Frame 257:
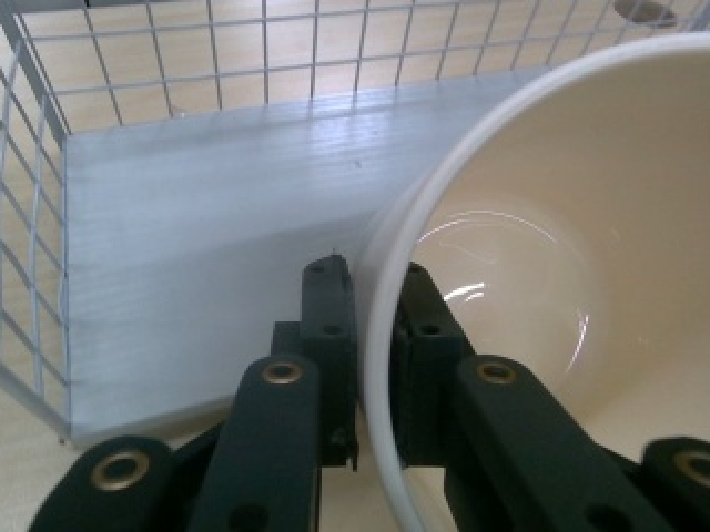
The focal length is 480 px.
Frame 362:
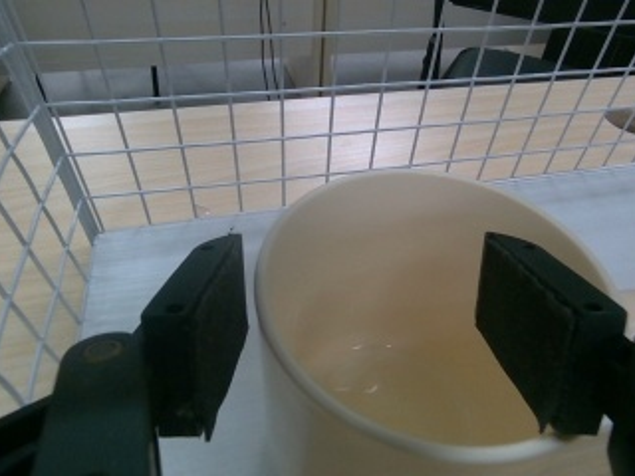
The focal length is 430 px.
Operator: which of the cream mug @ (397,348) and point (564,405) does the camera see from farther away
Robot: The cream mug @ (397,348)
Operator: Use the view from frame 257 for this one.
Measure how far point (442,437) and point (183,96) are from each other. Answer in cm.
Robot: 25.5 cm
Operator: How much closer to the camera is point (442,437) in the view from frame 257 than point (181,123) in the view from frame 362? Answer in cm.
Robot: 26.3 cm
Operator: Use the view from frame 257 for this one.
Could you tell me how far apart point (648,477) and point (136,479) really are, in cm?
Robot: 6.0 cm
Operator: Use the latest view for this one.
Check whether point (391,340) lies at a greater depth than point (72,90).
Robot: No
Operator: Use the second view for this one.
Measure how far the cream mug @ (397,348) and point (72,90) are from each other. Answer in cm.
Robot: 170.7 cm
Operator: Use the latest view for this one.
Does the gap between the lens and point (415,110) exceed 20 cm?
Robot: Yes
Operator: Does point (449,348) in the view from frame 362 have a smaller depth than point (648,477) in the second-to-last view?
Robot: No
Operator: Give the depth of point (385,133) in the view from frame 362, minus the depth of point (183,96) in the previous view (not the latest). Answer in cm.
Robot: 7.0 cm
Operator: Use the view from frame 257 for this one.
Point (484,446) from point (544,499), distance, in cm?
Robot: 1.2 cm
